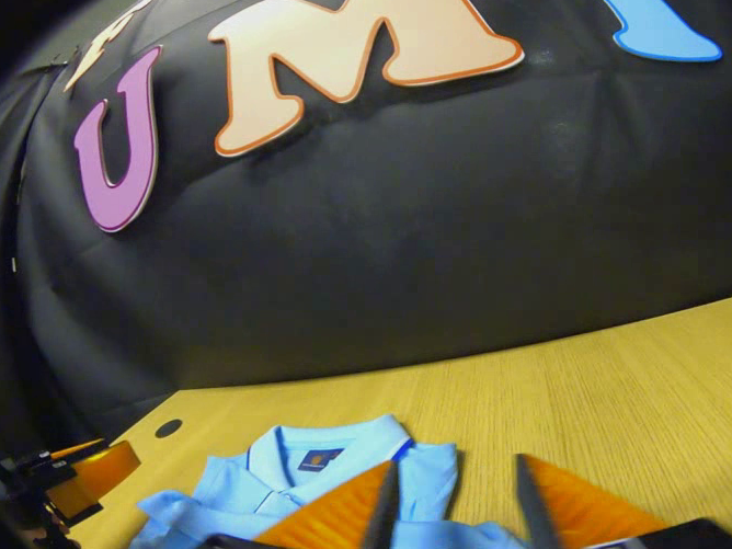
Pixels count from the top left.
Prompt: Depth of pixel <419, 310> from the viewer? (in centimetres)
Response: 37.7 centimetres

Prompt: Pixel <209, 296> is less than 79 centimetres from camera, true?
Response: Yep

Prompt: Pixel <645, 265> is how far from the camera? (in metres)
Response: 0.288 metres

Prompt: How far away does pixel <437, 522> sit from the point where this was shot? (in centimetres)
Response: 15.6 centimetres

